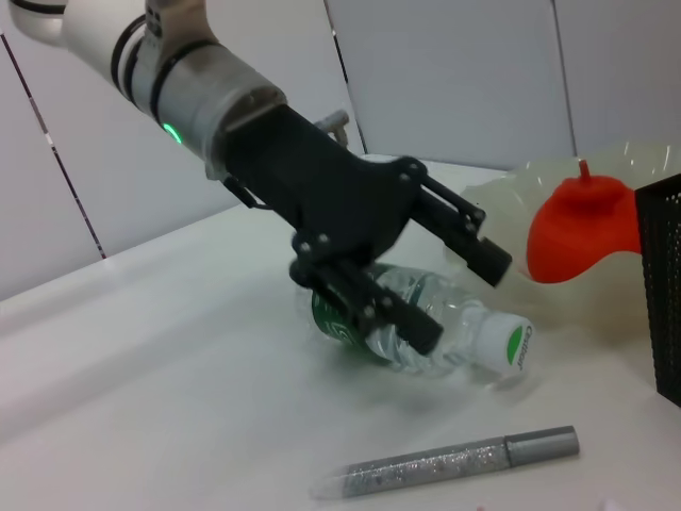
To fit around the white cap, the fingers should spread 0.03 m.
